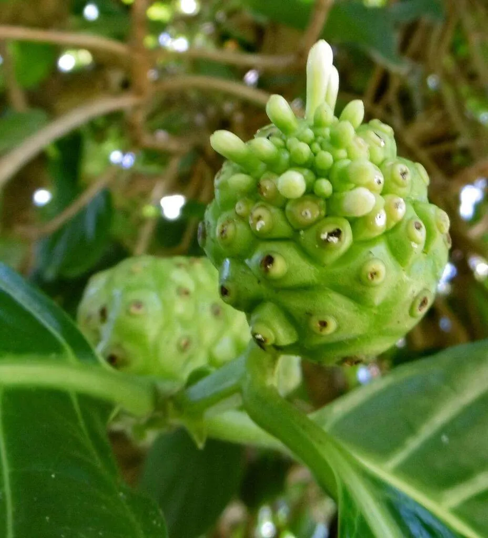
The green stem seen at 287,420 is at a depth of 15.9 cm.
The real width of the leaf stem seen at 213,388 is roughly 0.5 cm.
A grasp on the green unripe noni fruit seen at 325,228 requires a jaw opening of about 3.5 cm.
